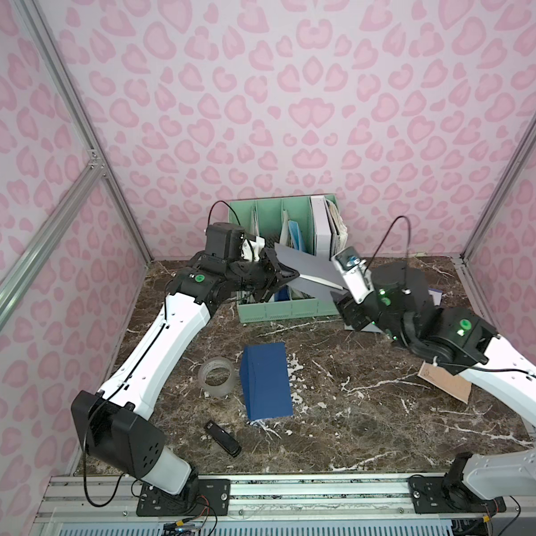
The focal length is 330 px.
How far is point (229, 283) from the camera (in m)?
0.575
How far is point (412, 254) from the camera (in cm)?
125.8
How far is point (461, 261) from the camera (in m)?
1.254
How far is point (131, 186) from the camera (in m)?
1.041
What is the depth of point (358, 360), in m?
0.968
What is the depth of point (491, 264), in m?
1.148
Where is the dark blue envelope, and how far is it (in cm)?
(266, 387), 92.0 cm
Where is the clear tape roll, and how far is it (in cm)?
(215, 362), 93.2 cm
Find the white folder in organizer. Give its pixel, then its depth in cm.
(321, 224), 95.0 cm
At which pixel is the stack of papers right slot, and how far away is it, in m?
(338, 226), 0.946 m
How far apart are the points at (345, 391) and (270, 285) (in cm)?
42.2
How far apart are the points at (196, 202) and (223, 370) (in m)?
0.542
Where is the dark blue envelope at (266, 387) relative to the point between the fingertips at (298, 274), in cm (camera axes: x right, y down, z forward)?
-8.2, 30.5, 18.2
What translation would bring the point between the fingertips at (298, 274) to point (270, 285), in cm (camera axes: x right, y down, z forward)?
-5.8, 2.4, -6.6
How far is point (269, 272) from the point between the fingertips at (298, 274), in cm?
10.3
